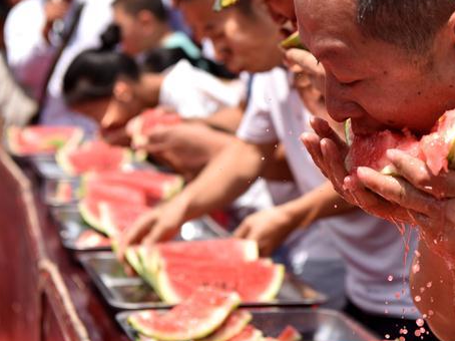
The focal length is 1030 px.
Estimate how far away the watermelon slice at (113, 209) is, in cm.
451.2
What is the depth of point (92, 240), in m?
4.000
